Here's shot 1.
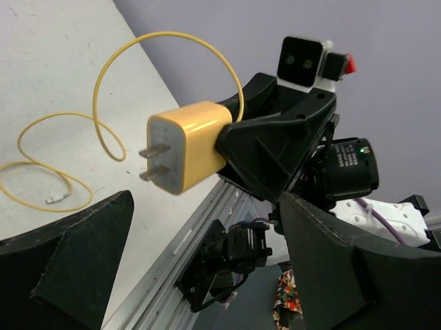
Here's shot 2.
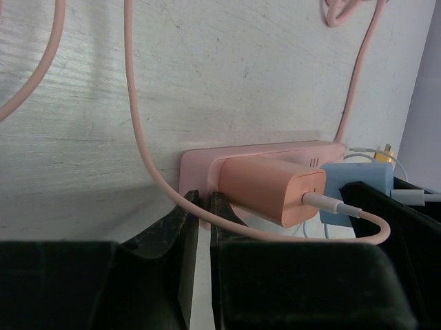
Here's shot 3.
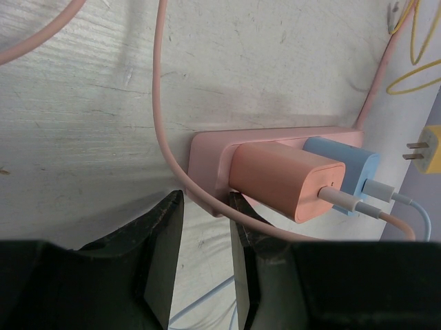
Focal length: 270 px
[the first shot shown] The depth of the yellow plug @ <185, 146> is 12.9 cm.
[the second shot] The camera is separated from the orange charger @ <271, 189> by 12.6 cm.
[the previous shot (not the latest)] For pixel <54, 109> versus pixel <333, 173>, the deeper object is pixel <333, 173>.
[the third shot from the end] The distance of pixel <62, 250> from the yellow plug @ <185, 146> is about 6.7 cm.
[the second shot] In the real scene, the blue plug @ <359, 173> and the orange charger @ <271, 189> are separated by 7.9 cm, point to point.
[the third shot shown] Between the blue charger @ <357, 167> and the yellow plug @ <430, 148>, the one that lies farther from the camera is the yellow plug.
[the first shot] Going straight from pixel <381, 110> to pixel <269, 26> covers 31.0 cm.
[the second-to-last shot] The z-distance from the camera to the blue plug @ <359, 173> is 17.0 cm.
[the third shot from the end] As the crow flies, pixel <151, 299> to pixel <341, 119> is 55.1 cm.
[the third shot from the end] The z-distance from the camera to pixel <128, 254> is 43.3 cm.
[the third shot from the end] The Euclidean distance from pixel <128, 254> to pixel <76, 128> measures 22.5 cm.
